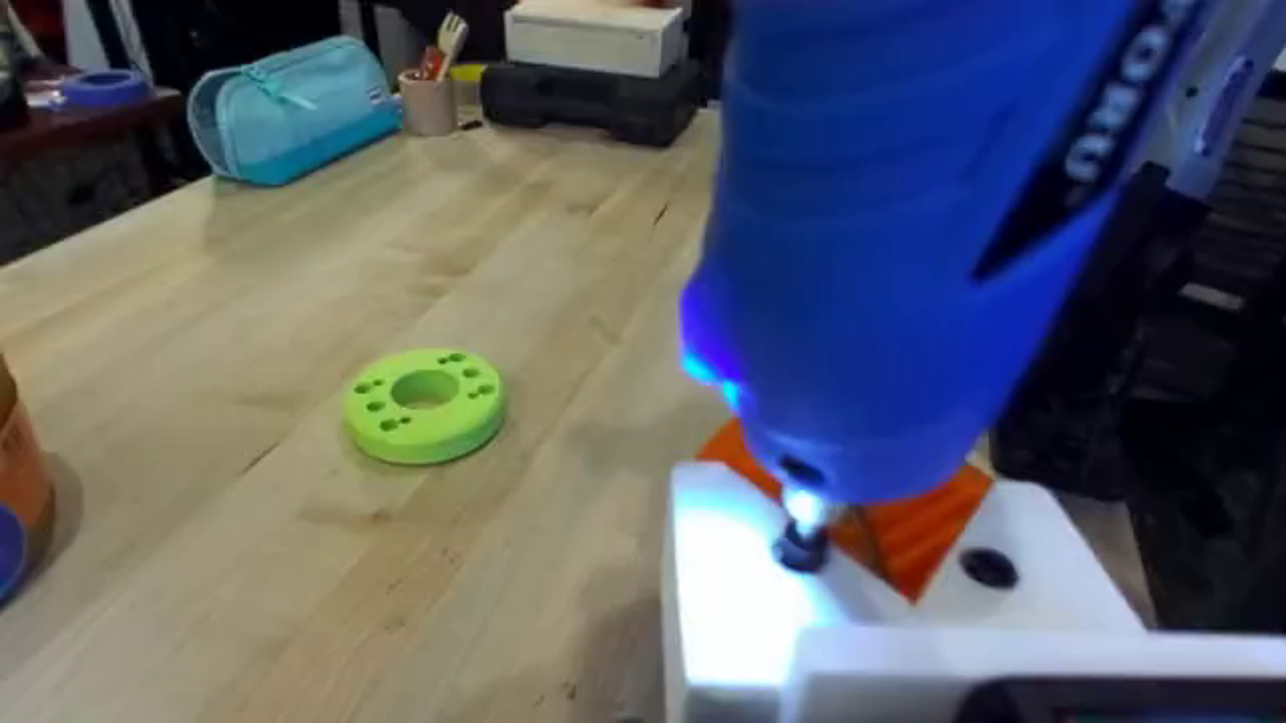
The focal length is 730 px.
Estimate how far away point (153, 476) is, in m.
0.384
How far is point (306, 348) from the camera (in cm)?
48.2
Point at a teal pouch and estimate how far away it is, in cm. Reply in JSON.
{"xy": [292, 111], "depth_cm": 68.9}
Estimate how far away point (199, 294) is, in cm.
53.2
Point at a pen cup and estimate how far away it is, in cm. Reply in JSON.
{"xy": [426, 97], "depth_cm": 80.2}
